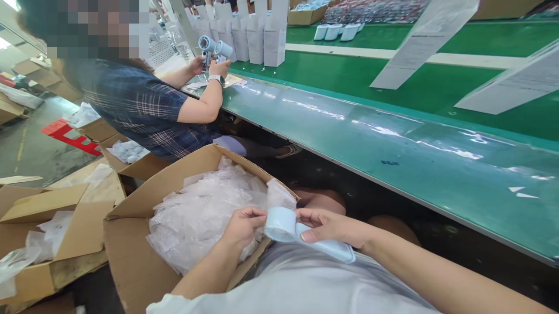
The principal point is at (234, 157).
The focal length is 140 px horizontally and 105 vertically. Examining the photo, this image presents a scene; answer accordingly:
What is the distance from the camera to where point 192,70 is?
0.666m

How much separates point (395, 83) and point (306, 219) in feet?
1.915

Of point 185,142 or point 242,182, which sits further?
point 242,182

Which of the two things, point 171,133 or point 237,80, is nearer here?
point 171,133

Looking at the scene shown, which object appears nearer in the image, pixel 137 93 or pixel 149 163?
pixel 137 93

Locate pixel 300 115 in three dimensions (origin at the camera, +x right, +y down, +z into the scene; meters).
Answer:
(0.216, -0.183, 0.447)

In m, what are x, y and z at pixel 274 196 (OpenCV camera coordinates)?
(0.106, 0.133, 0.363)

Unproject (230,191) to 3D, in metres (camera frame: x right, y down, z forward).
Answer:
(-0.019, 0.216, 0.664)

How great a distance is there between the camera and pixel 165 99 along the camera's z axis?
416mm

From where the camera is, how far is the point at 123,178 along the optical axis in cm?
145.2

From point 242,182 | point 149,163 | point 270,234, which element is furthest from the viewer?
point 149,163

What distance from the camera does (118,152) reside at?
49.41 inches

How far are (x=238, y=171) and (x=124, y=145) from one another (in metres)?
1.203

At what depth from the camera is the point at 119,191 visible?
1252mm

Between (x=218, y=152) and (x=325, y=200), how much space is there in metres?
0.496

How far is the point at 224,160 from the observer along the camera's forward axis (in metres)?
0.686

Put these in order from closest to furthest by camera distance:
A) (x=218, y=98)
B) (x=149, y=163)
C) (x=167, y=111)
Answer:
(x=167, y=111), (x=218, y=98), (x=149, y=163)

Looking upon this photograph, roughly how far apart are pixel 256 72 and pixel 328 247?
86.3 centimetres

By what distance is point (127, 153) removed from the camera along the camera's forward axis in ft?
4.192

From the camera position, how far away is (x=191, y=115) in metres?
0.494

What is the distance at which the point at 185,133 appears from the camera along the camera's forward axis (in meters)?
0.619

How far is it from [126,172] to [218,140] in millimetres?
851

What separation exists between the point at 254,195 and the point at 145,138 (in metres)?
0.584
